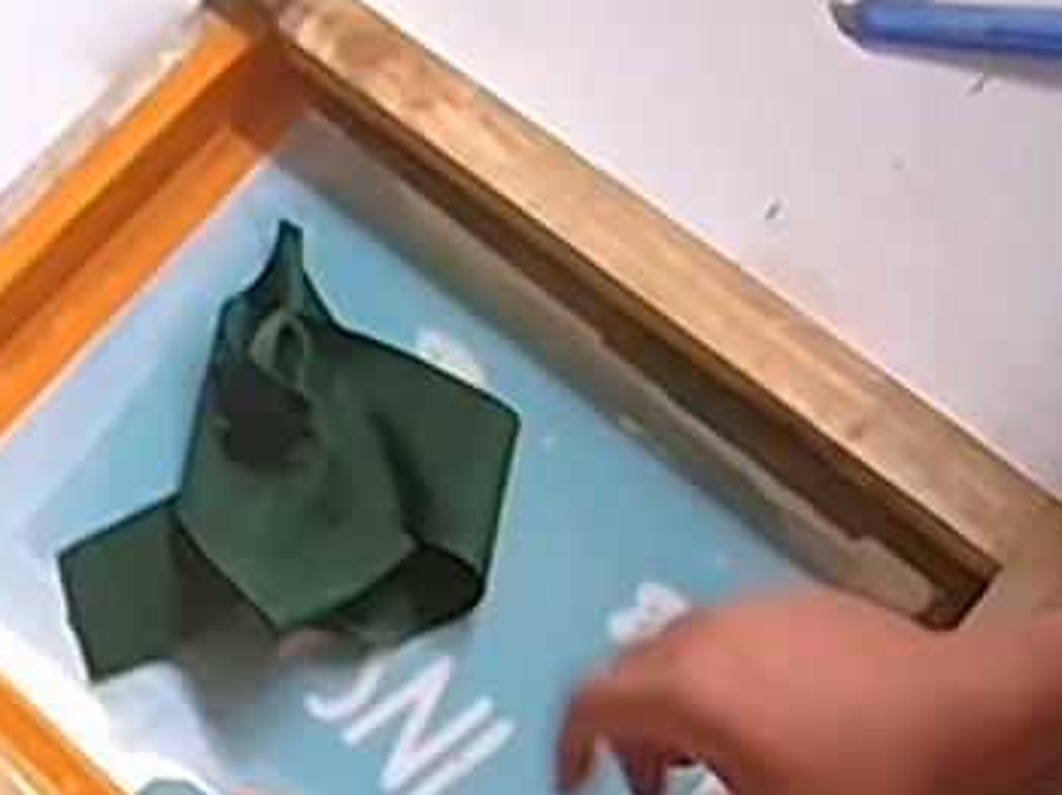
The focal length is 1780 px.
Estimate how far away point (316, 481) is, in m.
0.72
